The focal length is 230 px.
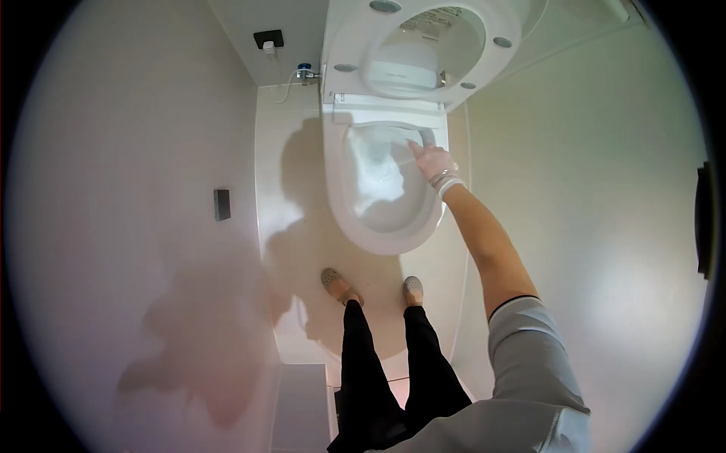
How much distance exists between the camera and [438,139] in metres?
0.638

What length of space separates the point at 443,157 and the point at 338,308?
0.863 m

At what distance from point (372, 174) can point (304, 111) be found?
0.463 meters

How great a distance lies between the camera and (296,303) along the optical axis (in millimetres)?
1060

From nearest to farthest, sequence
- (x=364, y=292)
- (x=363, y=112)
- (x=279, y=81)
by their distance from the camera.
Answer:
(x=363, y=112) < (x=279, y=81) < (x=364, y=292)

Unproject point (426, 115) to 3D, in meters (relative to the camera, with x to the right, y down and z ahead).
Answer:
(0.194, -0.308, 0.604)

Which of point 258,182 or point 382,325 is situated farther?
point 382,325

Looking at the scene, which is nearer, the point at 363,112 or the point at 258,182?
the point at 363,112

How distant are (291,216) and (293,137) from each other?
13.68 inches

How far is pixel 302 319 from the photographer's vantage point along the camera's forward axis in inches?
42.35

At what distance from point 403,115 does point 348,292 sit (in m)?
0.786

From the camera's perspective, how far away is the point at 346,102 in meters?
0.543

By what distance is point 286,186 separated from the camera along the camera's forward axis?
3.200ft

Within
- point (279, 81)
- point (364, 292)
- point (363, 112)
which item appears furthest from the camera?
point (364, 292)

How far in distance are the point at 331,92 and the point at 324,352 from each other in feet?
4.001

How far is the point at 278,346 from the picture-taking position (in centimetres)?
110.1

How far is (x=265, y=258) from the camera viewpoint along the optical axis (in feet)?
3.264

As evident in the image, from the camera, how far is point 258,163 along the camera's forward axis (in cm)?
94.2

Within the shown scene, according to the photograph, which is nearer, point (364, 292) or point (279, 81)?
point (279, 81)

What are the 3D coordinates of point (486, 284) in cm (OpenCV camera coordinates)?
(18.3, 9.0, 28.9)

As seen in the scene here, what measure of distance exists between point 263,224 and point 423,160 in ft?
2.473

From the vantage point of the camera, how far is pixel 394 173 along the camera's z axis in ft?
2.689

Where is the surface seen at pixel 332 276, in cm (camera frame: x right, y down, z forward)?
(-12.4, 25.1, 104.3)
